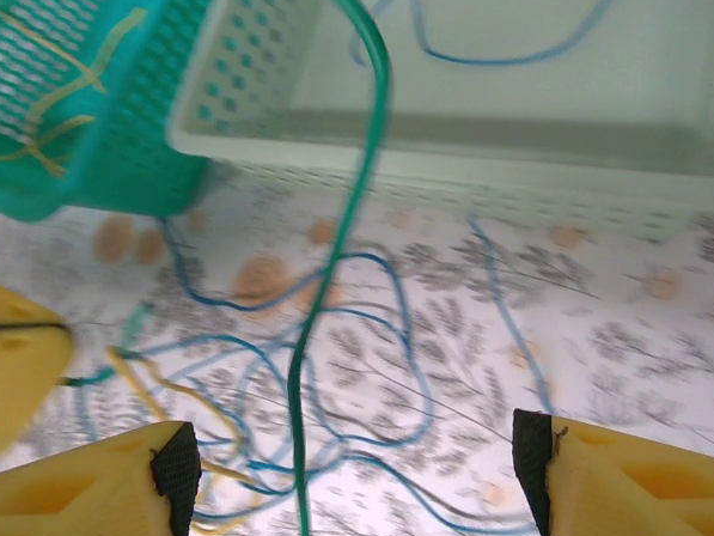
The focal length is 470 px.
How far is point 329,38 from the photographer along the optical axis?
32.4 cm

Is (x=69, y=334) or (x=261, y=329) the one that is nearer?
(x=69, y=334)

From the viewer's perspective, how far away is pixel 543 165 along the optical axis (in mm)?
165

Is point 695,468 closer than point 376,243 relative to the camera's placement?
Yes

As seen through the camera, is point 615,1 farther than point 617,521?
Yes

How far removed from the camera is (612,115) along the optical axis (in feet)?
0.783

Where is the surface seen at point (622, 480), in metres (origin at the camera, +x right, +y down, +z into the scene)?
(0.038, 0.030, 0.067)

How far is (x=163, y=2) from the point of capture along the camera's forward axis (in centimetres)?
23.5

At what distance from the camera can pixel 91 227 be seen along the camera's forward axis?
37.1 cm

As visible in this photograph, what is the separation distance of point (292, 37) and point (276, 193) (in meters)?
0.106

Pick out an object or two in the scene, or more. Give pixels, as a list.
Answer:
- blue cables [407, 342]
- green cable [322, 288]

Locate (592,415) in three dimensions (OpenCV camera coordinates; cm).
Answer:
(10.7, 6.7, 21.1)

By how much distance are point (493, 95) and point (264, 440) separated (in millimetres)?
238

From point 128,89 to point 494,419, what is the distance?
0.246 m

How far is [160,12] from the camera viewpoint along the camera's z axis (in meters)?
0.235

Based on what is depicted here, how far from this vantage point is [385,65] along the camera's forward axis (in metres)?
0.293

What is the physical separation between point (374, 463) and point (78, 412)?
22.3 cm

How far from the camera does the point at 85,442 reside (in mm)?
317
